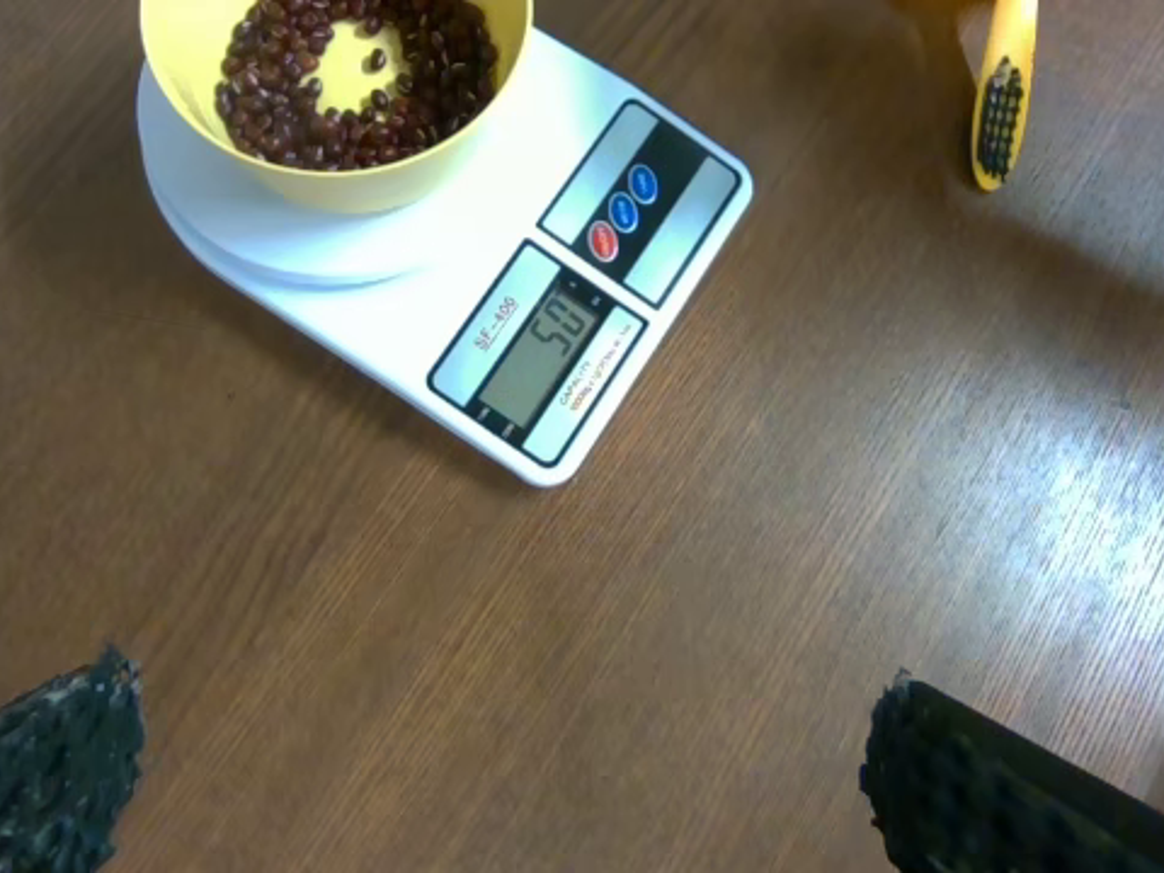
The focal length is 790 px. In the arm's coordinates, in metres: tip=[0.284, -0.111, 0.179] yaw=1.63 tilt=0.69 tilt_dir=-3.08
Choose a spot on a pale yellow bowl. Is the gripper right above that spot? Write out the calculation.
Pale yellow bowl: at (202, 37)
Going straight down, the gripper lands at: (515, 658)
Error right in the image ~ -0.105 m
Error up in the image ~ 0.202 m
Image right, in the arm's axes = (cos(yaw), sin(yaw)) = (cos(1.63), sin(1.63)) = (-0.059, 0.998)
Image up, in the arm's axes = (-sin(yaw), cos(yaw)) = (-0.998, -0.059)
Move = error right * image right + error up * image up = -0.105 * (-0.059, 0.998) + 0.202 * (-0.998, -0.059) = (-0.195, -0.117) m
New position = tip + move = (0.284, -0.111) + (-0.195, -0.117) = (0.089, -0.228) m
Length of the move = sqrt((-0.195)**2 + (-0.117)**2) = 0.227 m
Lined up (within 0.02 m)? 0.227 >= 0.02, so no
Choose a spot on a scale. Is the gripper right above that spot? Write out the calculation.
Scale: at (498, 294)
Going straight down, the gripper lands at: (515, 658)
Error right in the image ~ -0.006 m
Error up in the image ~ 0.130 m
Image right, in the arm's axes = (cos(yaw), sin(yaw)) = (cos(1.63), sin(1.63)) = (-0.059, 0.998)
Image up, in the arm's axes = (-sin(yaw), cos(yaw)) = (-0.998, -0.059)
Move = error right * image right + error up * image up = -0.006 * (-0.059, 0.998) + 0.130 * (-0.998, -0.059) = (-0.129, -0.014) m
New position = tip + move = (0.284, -0.111) + (-0.129, -0.014) = (0.155, -0.125) m
Length of the move = sqrt((-0.129)**2 + (-0.014)**2) = 0.130 m
Lined up (within 0.02 m)? 0.130 >= 0.02, so no
